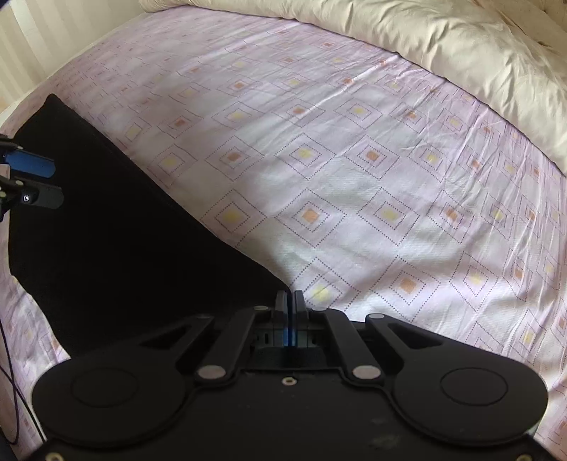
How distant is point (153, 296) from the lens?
0.17m

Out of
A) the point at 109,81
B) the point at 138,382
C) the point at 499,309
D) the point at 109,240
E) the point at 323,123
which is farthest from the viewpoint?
the point at 109,81

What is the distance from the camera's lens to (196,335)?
0.08 metres

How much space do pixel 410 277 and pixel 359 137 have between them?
0.14 meters

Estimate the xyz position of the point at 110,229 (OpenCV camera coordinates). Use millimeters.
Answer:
(-156, -10, 197)

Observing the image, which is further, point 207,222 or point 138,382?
point 207,222

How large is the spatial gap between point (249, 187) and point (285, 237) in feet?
0.18

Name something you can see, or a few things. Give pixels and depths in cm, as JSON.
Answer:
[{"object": "pink patterned bedsheet", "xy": [354, 177], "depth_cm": 21.5}, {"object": "black pants", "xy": [117, 248], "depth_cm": 18.9}, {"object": "bulky cream duvet", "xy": [443, 46], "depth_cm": 23.0}]

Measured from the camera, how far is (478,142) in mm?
233

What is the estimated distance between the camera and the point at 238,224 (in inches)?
7.96

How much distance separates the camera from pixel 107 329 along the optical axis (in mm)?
165

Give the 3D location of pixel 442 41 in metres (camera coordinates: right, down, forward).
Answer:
(0.201, -0.260, 0.226)

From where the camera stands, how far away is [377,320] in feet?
0.29

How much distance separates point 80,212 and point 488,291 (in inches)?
15.00

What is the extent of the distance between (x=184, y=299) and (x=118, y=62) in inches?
20.18

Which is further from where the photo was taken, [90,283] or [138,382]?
[90,283]

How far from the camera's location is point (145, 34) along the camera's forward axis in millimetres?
409

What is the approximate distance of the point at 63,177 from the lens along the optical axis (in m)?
0.23
